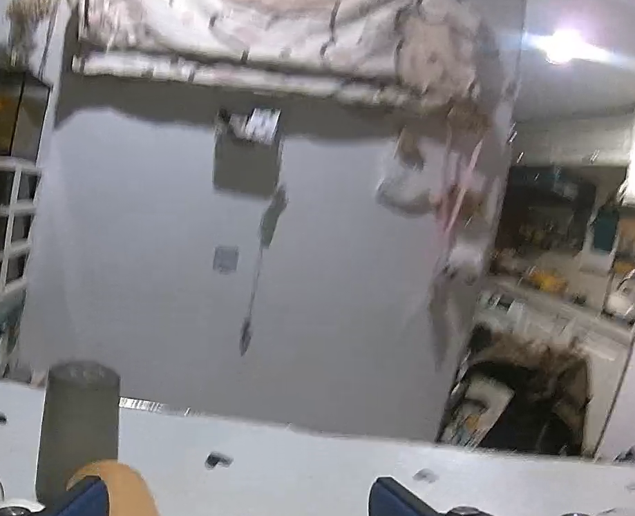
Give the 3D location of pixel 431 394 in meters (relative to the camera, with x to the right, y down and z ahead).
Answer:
(0.305, 0.344, 1.296)

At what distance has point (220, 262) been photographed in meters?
1.161

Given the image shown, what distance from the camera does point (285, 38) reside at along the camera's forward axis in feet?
3.591

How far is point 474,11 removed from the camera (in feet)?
3.834

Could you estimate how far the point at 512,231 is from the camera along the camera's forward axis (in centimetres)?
353.0

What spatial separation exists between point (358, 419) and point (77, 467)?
3.269 ft

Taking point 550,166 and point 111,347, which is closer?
point 111,347

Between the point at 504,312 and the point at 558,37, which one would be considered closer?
the point at 558,37

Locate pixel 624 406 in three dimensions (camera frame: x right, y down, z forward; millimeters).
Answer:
(1296, 528, 1801)

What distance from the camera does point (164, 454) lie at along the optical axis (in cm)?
47.7

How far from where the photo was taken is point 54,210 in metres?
1.067

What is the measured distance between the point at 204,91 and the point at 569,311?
2.037 m

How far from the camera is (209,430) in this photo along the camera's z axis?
56.0 cm

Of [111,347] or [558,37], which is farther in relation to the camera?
[558,37]

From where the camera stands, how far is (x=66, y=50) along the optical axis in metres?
1.029

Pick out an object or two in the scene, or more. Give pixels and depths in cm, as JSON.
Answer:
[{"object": "grey cup", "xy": [79, 425], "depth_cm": 34.8}]

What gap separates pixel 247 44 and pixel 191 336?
68.5 centimetres

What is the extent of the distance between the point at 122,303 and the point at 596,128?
95.77 inches
